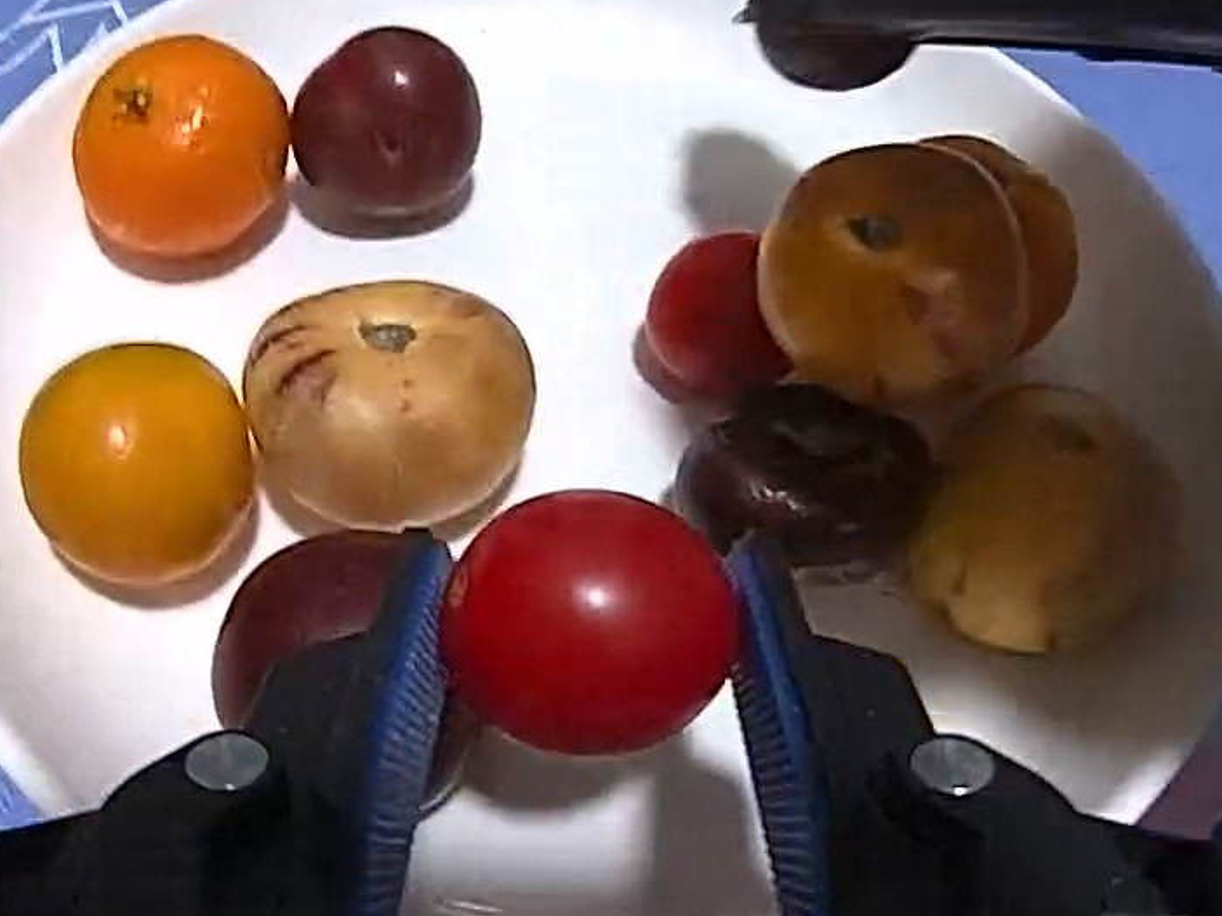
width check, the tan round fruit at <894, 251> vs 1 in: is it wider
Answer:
yes
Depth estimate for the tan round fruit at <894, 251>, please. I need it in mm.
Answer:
approx. 155 mm
